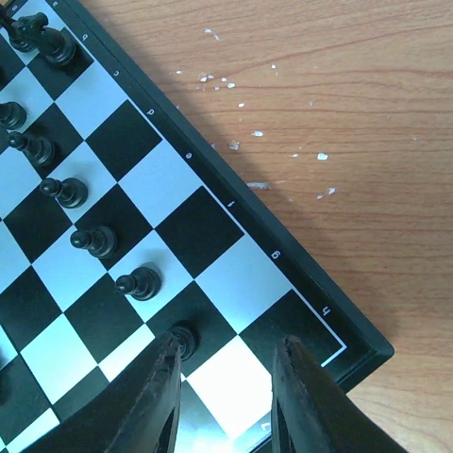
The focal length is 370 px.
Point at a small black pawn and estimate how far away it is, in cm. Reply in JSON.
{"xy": [98, 241], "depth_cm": 17.2}
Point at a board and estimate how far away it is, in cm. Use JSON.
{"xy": [8, 283], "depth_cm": 19.3}
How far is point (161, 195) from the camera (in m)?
0.180
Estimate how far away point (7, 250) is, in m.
0.196
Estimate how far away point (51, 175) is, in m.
0.196
